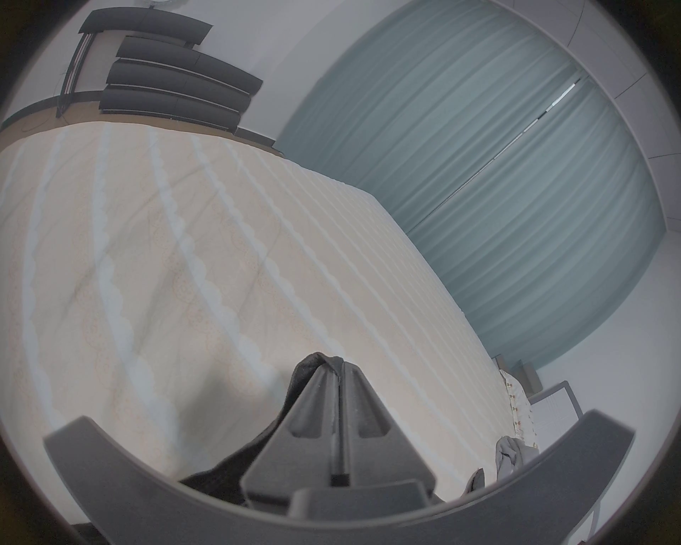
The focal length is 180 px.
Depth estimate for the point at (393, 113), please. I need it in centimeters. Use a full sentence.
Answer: The point at (393, 113) is at a depth of 110.4 centimeters.
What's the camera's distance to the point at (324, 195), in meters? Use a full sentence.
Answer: The point at (324, 195) has a depth from the camera of 0.474 meters.
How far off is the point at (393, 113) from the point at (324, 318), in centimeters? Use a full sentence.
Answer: Between the point at (324, 318) and the point at (393, 113), the distance is 161.9 centimeters.
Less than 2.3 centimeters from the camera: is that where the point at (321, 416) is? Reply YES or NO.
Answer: NO
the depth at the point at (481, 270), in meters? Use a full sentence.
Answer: The point at (481, 270) is at a depth of 1.118 meters.
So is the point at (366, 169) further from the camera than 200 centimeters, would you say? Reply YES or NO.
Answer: NO
